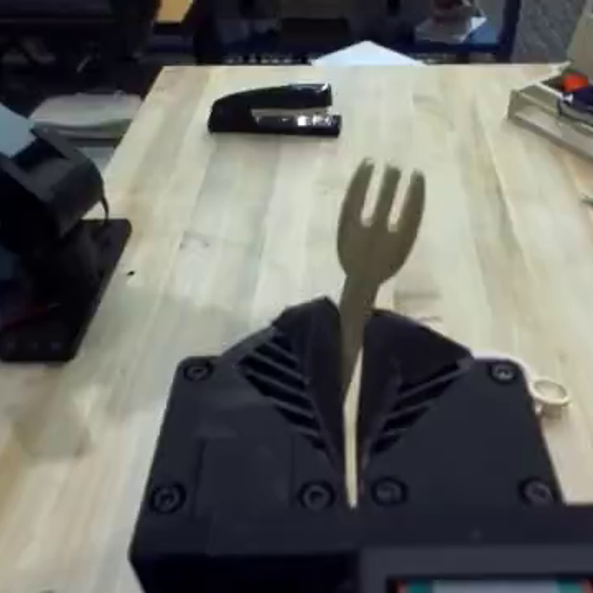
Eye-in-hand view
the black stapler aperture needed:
5.9 centimetres
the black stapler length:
15.4 centimetres
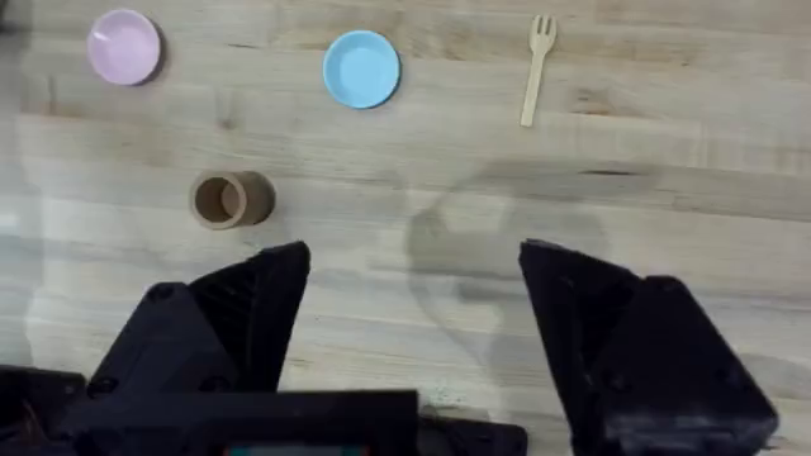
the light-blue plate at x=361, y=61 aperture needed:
7.9 centimetres
